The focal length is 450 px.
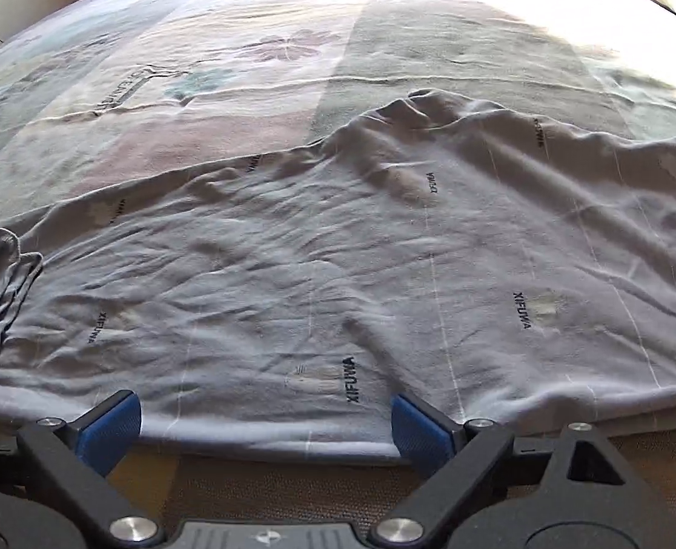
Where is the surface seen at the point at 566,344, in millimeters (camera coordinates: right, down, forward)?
(95, 27, 167)

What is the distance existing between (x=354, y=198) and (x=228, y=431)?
0.446 feet

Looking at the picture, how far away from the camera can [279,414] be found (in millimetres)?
160

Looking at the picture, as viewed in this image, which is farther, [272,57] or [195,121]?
[272,57]

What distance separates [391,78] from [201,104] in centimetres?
16.2

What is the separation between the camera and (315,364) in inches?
6.78

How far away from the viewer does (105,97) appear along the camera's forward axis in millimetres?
412

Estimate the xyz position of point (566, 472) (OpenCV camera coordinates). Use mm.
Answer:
(42, 33, 67)

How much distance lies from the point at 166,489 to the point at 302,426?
58 mm

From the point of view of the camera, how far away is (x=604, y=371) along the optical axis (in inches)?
6.16

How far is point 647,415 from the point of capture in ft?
0.46

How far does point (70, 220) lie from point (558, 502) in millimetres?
287

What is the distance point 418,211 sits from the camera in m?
0.23

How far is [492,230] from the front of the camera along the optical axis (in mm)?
212

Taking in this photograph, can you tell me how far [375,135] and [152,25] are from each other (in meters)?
0.57

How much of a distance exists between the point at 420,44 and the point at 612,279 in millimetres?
311

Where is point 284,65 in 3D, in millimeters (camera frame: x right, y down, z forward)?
(-45, -199, 396)

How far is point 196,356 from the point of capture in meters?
0.18

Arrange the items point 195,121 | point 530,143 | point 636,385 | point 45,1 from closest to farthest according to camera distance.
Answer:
point 636,385
point 530,143
point 195,121
point 45,1

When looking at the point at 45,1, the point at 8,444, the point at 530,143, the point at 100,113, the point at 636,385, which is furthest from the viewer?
the point at 45,1

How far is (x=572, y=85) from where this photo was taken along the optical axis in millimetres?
324

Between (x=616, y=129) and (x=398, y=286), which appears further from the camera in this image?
(x=616, y=129)

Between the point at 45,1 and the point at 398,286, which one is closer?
the point at 398,286
